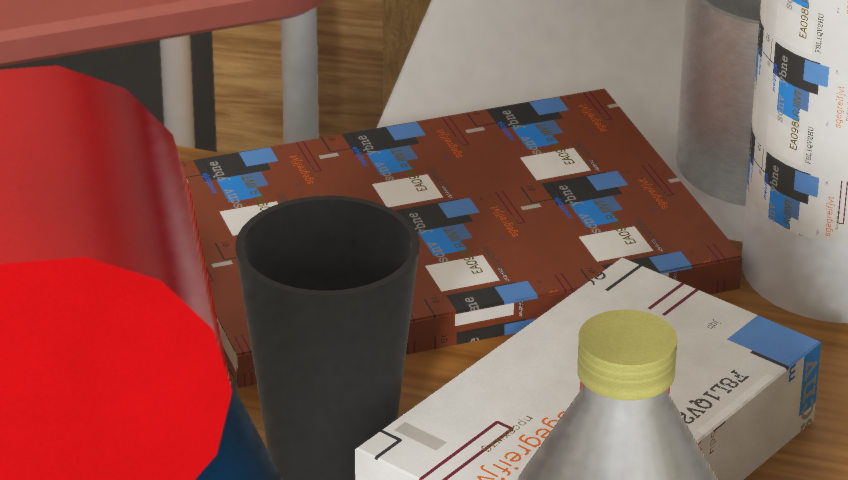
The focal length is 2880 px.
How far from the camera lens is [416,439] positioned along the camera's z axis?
110.0 cm

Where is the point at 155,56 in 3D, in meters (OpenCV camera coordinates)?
(-0.285, -0.195, 3.053)

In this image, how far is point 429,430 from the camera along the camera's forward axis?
110.4 cm

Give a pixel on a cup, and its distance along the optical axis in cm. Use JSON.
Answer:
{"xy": [331, 335], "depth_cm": 108.4}

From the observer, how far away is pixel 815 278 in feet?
4.039

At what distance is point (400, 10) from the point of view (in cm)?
243.5

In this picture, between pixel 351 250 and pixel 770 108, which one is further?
pixel 770 108

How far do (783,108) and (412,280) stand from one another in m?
0.199

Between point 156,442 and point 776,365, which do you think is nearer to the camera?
point 156,442

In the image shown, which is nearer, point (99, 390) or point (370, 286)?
point (99, 390)

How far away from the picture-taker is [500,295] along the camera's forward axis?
1226mm

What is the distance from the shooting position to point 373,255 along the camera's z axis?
1.133m

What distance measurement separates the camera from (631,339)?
875mm

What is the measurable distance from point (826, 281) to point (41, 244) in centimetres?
72.9

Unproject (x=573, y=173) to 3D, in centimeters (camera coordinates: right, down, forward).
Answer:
(6.8, -3.0, 131.0)

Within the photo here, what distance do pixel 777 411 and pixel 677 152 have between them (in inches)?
9.12

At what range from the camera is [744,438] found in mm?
1131

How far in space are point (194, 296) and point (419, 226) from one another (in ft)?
2.353
